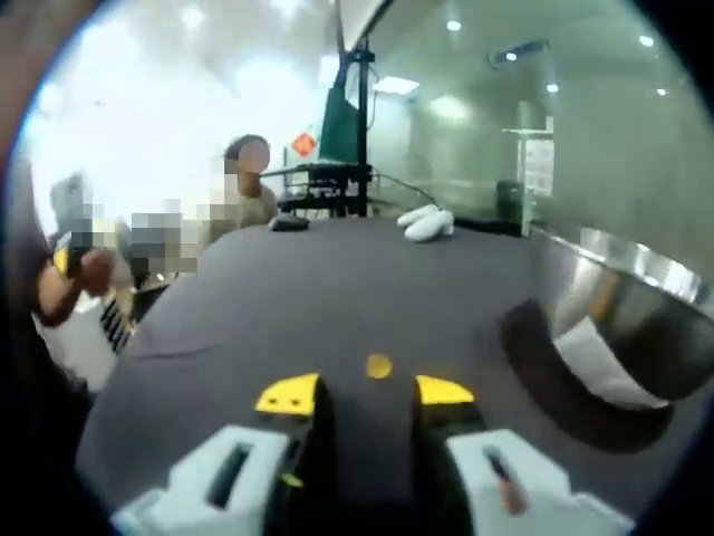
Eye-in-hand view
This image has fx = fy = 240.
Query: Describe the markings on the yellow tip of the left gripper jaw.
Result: The yellow tip has small dark dots on it.
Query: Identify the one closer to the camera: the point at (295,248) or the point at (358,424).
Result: It looks like the point at (358,424) is nearer.
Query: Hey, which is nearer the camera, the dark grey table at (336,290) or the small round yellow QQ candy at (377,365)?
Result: The small round yellow QQ candy is nearer.
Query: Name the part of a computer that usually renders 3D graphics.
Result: The graphics card (GPU)
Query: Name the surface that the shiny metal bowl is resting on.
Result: A dark grey tabletop
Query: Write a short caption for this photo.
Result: Gripper reaching toward a small yellow piece
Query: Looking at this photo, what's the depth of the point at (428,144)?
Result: Approximately 85.8 centimetres.
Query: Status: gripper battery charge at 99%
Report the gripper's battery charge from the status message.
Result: 99%
